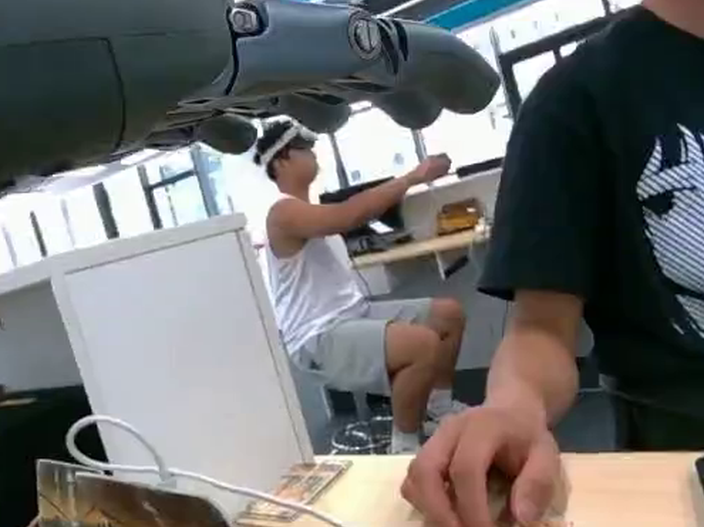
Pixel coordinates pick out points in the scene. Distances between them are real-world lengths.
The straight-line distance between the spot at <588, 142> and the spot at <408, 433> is 50.7 inches.
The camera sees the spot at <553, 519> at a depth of 15.0 inches.
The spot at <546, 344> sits 23.9 inches from the camera.
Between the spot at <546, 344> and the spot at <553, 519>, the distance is 9.8 inches.
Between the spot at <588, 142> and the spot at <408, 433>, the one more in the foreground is the spot at <588, 142>.
